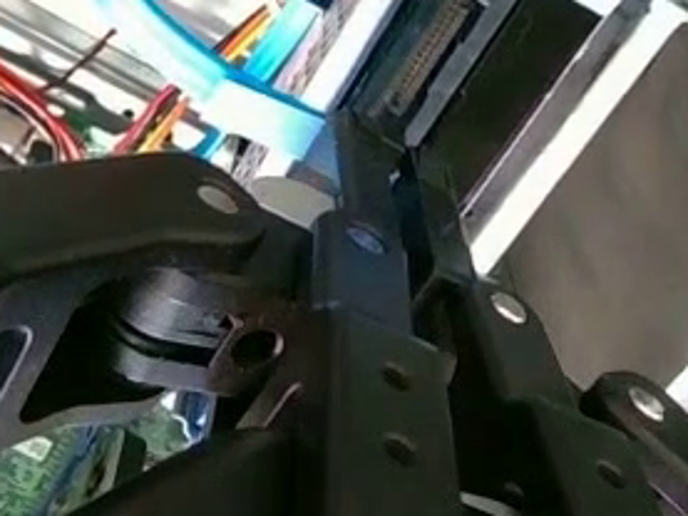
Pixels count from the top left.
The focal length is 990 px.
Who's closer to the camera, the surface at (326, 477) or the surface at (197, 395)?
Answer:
surface at (326, 477)
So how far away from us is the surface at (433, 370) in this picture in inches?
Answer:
3.9
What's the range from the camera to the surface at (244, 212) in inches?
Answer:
4.6
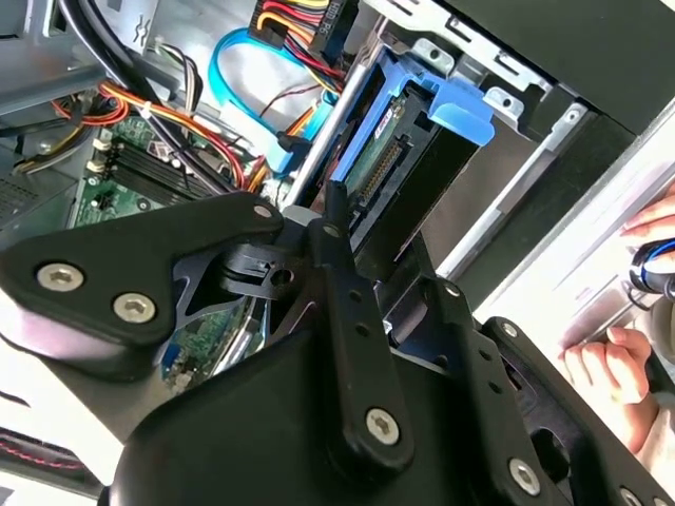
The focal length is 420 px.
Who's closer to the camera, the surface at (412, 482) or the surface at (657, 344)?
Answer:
surface at (412, 482)
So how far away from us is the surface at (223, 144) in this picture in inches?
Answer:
10.2
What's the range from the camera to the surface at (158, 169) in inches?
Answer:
13.0
